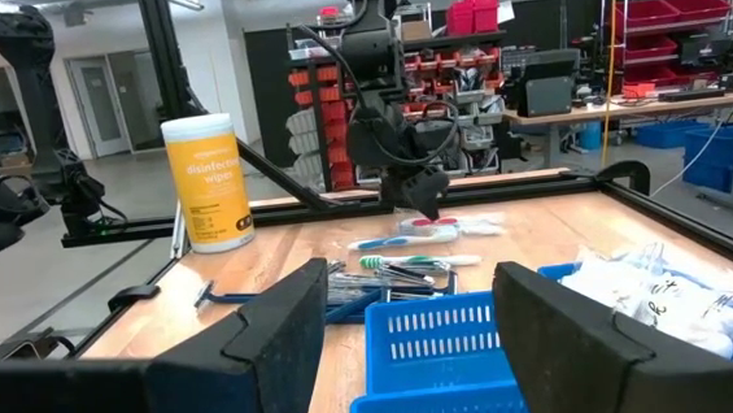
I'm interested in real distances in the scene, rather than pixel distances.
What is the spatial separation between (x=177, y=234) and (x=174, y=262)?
2.15 inches

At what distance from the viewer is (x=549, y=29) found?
428.7 cm

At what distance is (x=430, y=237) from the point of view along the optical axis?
63.2cm

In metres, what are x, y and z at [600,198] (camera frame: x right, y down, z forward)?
(0.400, -0.014, 0.715)

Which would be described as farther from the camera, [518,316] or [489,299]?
[489,299]

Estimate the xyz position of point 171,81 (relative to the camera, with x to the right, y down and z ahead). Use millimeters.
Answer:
(-318, -205, 685)

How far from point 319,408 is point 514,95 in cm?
240.9

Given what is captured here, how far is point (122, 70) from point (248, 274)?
5561 mm

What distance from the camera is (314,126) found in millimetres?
3148

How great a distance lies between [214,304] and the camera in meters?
0.513

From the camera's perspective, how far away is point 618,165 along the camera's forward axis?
0.734 m

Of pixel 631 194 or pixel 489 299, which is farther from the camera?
pixel 631 194

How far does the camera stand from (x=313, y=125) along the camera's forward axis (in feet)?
10.360

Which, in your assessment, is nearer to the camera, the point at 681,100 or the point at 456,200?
the point at 456,200

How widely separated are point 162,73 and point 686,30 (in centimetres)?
431.8

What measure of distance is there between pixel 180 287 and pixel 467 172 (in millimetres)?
2065

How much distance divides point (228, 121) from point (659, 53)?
4.000 m

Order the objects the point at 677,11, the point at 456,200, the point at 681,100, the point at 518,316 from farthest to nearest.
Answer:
the point at 677,11 > the point at 681,100 > the point at 456,200 > the point at 518,316

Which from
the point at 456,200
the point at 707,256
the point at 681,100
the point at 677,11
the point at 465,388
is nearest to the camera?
the point at 465,388

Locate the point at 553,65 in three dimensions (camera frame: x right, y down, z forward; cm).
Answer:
(103.1, -77.7, 230.0)

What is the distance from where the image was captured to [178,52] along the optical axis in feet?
2.263

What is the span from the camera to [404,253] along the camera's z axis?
59.3 cm

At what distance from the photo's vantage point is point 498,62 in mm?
2397
